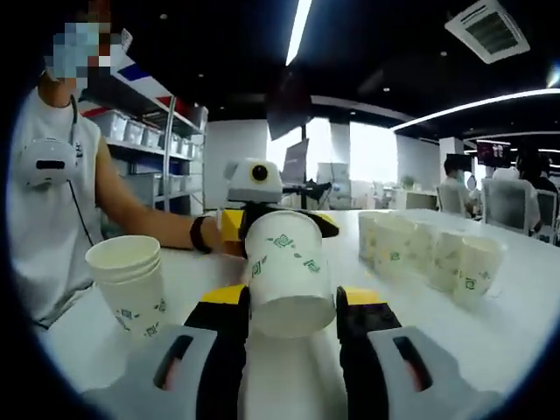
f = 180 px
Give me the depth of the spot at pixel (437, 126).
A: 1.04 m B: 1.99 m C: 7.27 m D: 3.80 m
D: 3.80 m
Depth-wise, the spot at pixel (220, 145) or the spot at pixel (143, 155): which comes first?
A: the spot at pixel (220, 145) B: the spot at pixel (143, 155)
B: the spot at pixel (143, 155)
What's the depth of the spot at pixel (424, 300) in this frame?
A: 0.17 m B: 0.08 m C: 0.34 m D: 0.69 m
A: 0.17 m
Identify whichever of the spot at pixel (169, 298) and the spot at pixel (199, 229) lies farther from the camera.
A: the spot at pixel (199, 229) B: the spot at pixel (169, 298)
A: the spot at pixel (199, 229)
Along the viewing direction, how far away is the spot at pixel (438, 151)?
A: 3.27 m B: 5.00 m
B: 5.00 m
